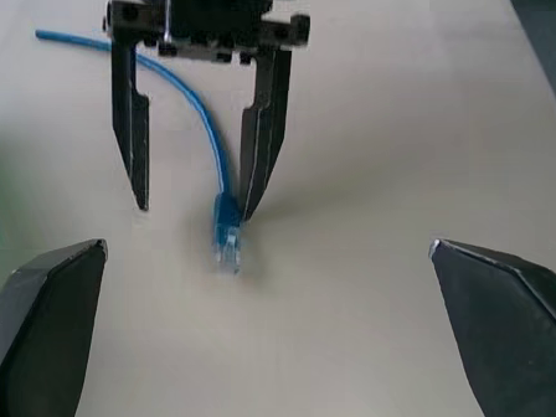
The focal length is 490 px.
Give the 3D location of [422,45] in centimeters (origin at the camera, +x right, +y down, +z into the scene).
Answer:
(8.6, -9.8, 30.7)

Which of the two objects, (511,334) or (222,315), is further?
(222,315)

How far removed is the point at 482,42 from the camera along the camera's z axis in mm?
311

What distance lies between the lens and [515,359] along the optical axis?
0.261 feet

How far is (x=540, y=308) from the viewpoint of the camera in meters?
0.076

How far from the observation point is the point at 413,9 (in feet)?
1.080

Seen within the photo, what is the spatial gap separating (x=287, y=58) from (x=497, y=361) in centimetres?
14.7

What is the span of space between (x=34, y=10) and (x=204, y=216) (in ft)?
0.679

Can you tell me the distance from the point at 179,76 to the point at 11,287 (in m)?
0.230

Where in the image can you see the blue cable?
(217, 152)

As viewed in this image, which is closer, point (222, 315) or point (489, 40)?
point (222, 315)

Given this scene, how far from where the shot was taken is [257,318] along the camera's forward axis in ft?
0.660

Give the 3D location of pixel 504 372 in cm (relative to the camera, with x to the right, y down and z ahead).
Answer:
(3.7, 2.7, 8.2)

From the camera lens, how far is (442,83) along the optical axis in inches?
11.35

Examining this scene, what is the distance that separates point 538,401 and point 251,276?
0.147 metres

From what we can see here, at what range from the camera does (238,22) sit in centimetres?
17.6

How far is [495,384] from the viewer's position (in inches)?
3.31
